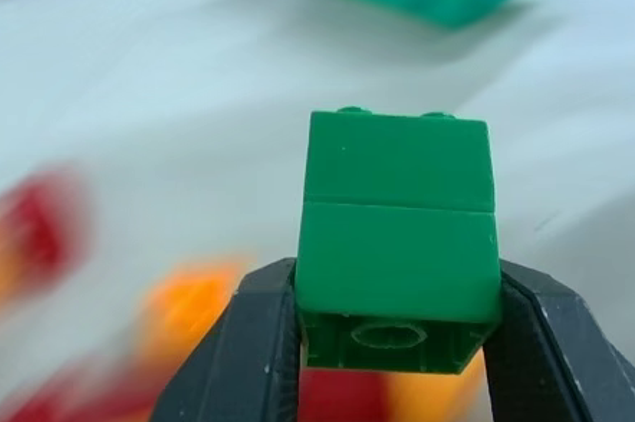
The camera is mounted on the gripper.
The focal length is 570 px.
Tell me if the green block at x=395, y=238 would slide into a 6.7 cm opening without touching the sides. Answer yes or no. Yes.
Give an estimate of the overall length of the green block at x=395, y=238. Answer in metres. 0.048 m.
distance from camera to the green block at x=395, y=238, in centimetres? 9.4 cm.
